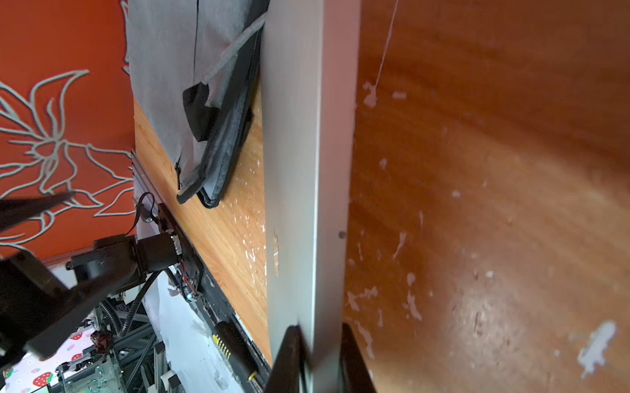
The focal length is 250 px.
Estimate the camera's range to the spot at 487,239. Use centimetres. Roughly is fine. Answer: about 14 cm
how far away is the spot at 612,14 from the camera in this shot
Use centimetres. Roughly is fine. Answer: about 10 cm
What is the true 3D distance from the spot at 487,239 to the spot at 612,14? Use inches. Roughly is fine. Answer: about 4 in
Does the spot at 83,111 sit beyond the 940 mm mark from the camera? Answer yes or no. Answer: no
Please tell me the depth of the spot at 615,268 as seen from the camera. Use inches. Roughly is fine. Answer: about 4 in
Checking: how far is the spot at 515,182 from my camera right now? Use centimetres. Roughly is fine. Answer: about 13 cm
